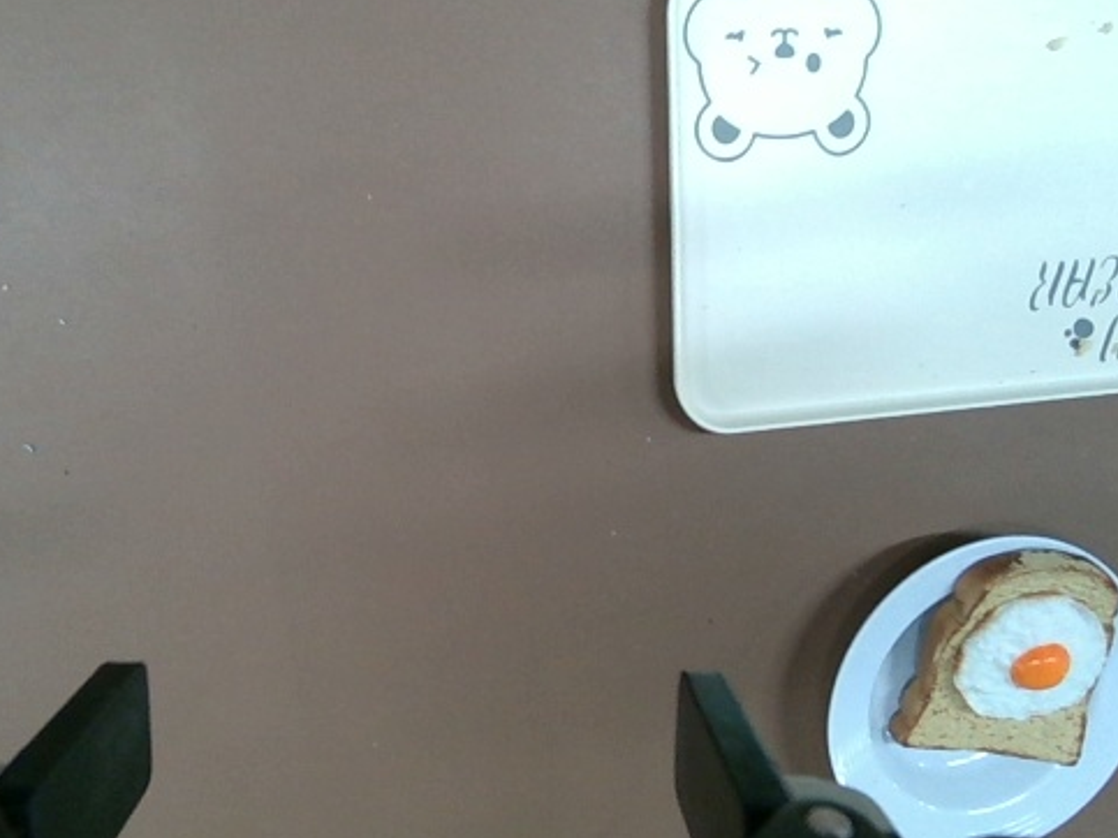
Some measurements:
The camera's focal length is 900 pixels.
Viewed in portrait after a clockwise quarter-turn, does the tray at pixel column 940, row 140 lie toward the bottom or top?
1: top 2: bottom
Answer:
2
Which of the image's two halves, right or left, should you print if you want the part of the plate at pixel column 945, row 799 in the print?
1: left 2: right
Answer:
2
